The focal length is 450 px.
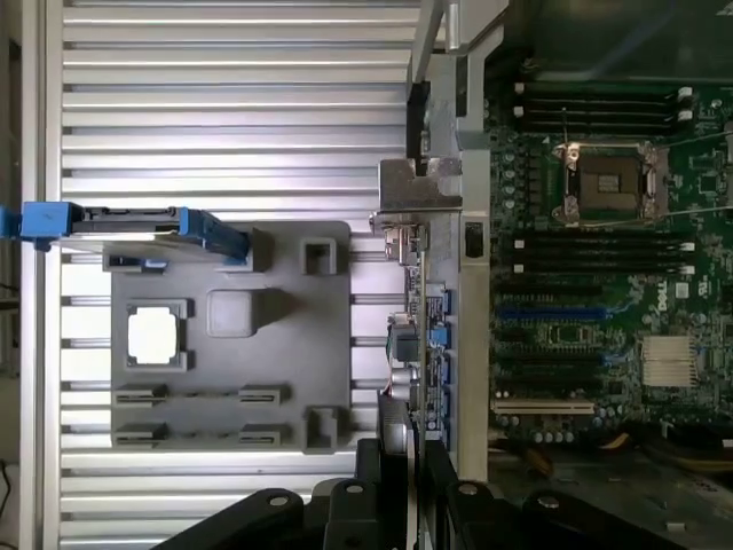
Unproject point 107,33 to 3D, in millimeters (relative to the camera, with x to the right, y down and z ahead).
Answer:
(-245, -233, 422)

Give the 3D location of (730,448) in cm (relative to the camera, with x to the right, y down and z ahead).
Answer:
(28.6, 13.2, 35.0)

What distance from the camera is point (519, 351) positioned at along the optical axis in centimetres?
39.8

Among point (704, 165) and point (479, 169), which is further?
point (704, 165)

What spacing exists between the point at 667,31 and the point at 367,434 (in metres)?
0.40

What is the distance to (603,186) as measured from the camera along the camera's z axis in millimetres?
398

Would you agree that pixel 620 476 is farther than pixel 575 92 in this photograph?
No

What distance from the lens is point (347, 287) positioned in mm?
414

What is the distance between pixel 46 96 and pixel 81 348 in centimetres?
24.1

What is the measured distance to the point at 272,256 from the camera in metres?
0.41

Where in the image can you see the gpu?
(414,288)

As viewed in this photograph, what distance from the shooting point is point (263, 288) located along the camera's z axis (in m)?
0.41

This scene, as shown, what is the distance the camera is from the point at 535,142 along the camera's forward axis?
0.40m

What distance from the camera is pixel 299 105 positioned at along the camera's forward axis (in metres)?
0.42

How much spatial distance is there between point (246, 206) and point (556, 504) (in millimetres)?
379

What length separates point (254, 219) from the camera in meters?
0.42
